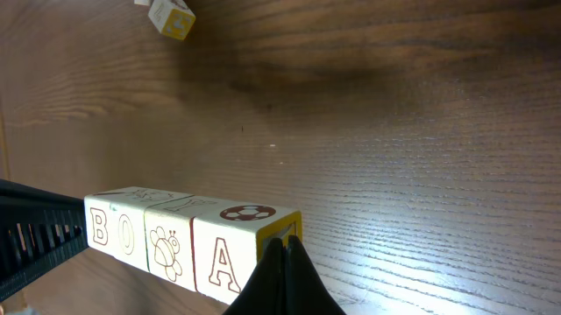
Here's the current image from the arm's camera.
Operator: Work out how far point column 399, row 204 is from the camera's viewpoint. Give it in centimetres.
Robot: around 19.9 cm
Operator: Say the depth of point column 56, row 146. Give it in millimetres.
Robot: around 525 mm
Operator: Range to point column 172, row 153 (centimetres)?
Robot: around 33.6 cm
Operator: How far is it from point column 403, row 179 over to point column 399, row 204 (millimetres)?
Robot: around 18 mm
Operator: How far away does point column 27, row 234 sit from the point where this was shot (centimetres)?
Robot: around 14.9 cm
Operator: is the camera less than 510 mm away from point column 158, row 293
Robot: yes
